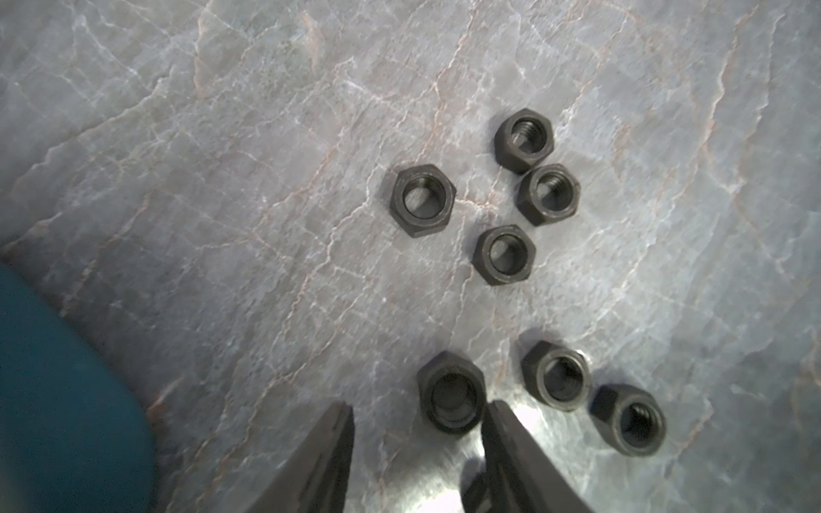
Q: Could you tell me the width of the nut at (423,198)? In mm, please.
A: 23 mm
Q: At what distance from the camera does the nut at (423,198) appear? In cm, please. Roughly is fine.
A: 12 cm
